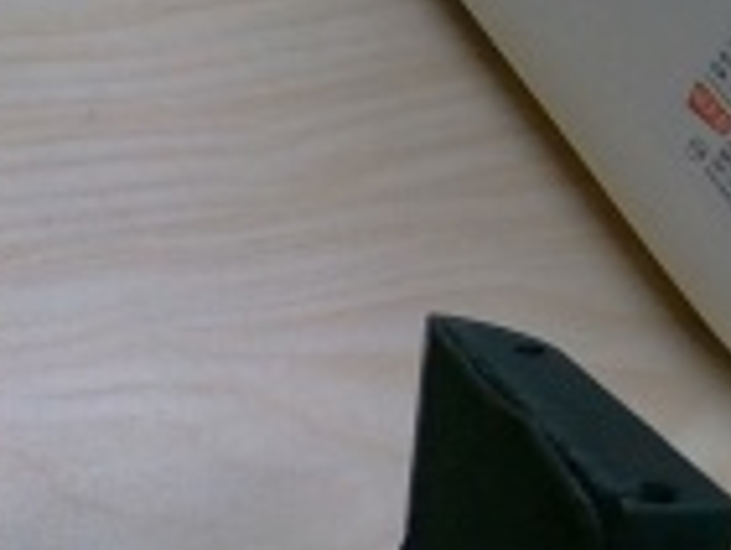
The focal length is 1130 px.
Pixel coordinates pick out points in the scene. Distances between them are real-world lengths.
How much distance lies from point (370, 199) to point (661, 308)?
0.184 ft

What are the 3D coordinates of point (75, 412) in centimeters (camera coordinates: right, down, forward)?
(-4.2, 2.0, 16.0)

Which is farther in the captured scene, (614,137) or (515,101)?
(515,101)

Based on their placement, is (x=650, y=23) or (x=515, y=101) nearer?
(x=650, y=23)

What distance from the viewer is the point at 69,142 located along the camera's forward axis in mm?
193

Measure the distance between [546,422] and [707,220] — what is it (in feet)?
0.39

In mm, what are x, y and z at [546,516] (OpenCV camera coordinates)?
(12, 17, 85)

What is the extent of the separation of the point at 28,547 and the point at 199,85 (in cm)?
10.2

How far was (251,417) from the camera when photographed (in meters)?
0.17

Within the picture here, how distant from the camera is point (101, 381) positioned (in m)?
0.17

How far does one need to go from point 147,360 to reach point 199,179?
42 mm

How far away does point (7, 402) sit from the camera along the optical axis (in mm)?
156

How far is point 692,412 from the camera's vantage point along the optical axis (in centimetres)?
20.7

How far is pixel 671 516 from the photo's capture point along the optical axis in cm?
7.8

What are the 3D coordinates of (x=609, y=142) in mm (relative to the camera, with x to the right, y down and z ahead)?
(41, -23, 215)

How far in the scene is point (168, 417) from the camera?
0.542 feet

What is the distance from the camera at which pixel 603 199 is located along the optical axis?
23.4 centimetres

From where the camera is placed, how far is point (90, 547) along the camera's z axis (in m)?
0.15

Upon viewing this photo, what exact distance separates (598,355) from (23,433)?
0.10m

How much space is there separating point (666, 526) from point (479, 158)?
6.15 inches
